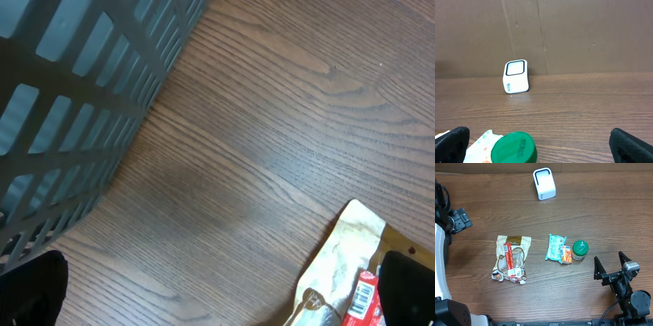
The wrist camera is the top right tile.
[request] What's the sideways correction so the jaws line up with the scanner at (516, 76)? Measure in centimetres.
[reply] 8.5 left
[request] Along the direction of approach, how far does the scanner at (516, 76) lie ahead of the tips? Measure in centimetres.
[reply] 41.1
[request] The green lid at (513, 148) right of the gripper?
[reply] No.
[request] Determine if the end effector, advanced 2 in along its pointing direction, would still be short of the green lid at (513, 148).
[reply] Yes.
